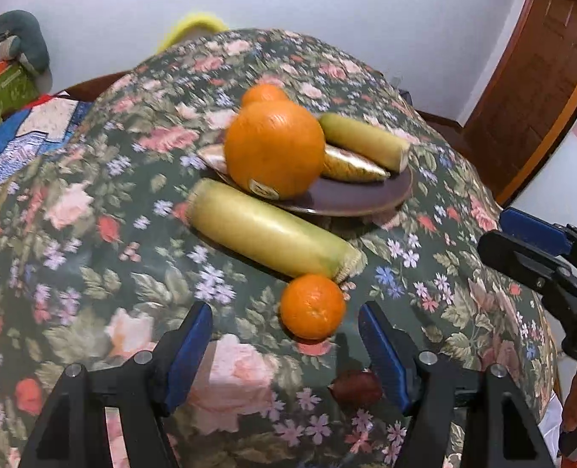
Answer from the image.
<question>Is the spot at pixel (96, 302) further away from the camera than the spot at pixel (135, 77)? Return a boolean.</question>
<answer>False</answer>
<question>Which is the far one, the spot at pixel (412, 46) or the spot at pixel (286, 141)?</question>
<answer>The spot at pixel (412, 46).</answer>
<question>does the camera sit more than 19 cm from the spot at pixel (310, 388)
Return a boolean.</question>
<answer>False</answer>
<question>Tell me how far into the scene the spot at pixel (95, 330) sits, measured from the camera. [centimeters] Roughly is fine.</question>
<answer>About 11 cm.</answer>
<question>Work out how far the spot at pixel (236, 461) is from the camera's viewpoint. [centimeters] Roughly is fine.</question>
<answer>About 9 cm.</answer>
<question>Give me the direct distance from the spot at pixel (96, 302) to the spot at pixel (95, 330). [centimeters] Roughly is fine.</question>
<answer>About 2 cm.</answer>
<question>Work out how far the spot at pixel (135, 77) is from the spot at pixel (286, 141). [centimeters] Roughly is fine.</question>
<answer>About 50 cm.</answer>
